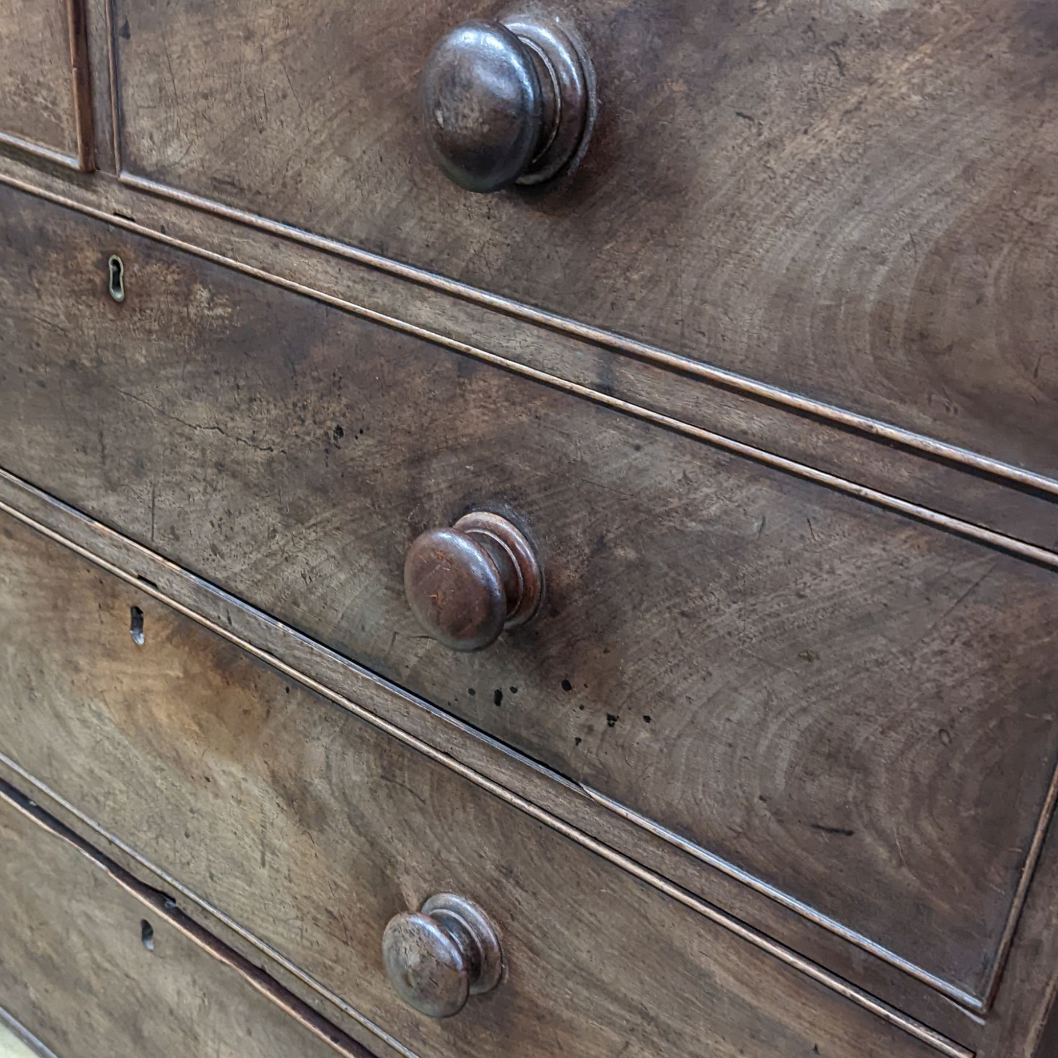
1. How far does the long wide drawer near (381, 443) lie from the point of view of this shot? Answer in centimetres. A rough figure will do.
Approximately 92 centimetres.
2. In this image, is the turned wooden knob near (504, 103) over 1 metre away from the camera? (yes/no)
No.
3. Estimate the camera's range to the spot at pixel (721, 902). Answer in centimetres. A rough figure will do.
88 centimetres, roughly.
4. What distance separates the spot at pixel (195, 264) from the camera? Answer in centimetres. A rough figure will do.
Maybe 97 centimetres.
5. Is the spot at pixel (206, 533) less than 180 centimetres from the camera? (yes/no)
Yes.
